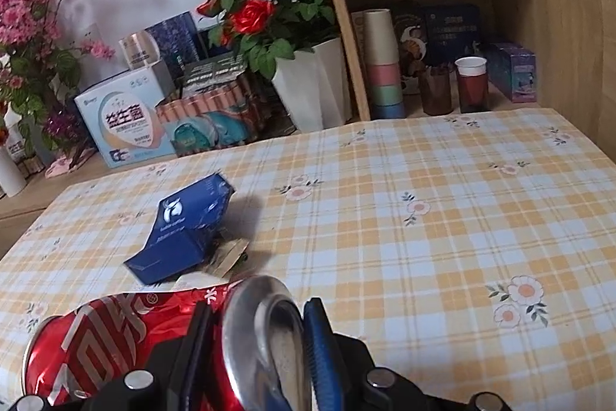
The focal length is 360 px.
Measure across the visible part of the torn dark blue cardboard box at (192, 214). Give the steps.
Real size ≈ 17.3 cm
Opposite edges: (153, 283), (217, 173)
Size in pixels = √((217 − 153)² + (283 − 173)²) = 127 px
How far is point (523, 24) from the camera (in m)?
0.549
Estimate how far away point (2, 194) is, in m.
1.256
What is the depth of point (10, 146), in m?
1.255
